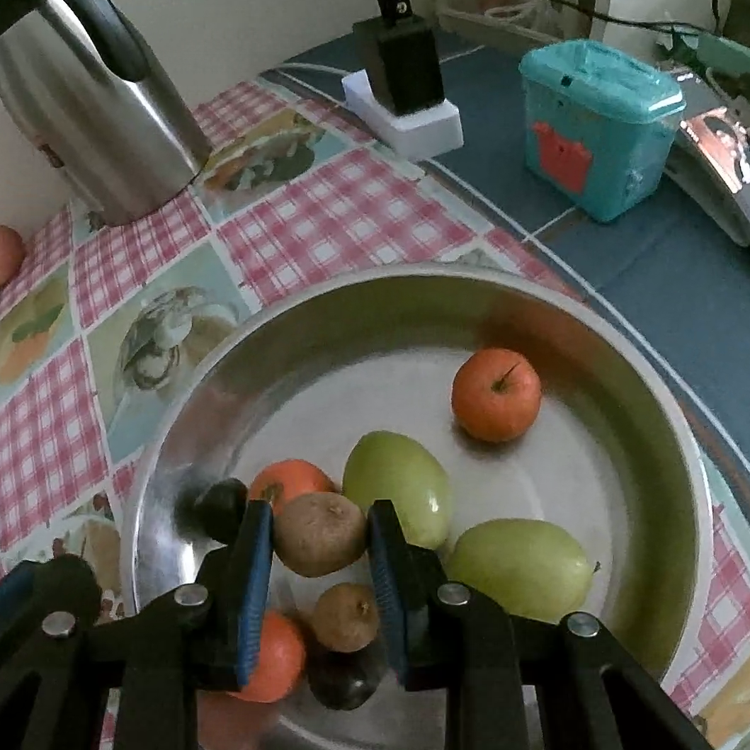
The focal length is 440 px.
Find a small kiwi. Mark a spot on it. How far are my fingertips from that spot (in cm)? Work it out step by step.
Where the fingertips would meet: at (319, 521), depth ~ 12.9 cm
Small kiwi: at (319, 530), depth ~ 11.1 cm
Ahead = object depth - fingertip depth = 11.1 - 12.9 = -1.8 cm
Right of the fingertips ~ 0.0 cm
Down from the fingertips ~ -0.3 cm
Total distance = sqrt(ahead**2 + right**2 + down**2) = sqrt((-1.8)**2 + 0.0**2 + (-0.3)**2) = 1.8 cm
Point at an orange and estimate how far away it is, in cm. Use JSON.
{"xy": [280, 668], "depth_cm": 13.4}
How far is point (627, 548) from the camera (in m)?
0.130
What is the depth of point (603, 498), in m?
0.143
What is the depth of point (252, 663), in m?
0.072
